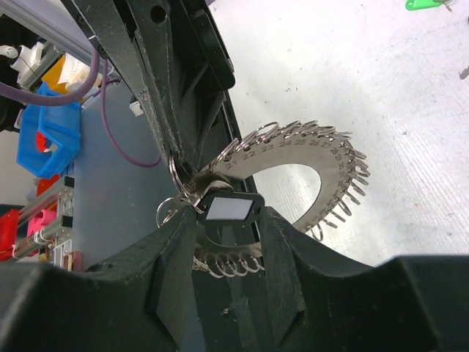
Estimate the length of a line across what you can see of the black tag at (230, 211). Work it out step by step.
Physical span ≈ 1.9 cm
Endpoints: (229, 225), (232, 191)
Span in pixels = √((232 - 229)² + (225 - 191)²) = 34 px
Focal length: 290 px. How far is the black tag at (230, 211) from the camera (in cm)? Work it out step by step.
Depth = focal length · physical span / span in pixels = 290 · 1.9 / 34 = 16.2 cm
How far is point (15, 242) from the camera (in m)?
0.871
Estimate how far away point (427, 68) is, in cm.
37.8
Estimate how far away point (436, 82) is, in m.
0.367
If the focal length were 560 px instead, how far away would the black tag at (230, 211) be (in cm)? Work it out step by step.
Depth = focal length · physical span / span in pixels = 560 · 1.9 / 34 = 31.3 cm
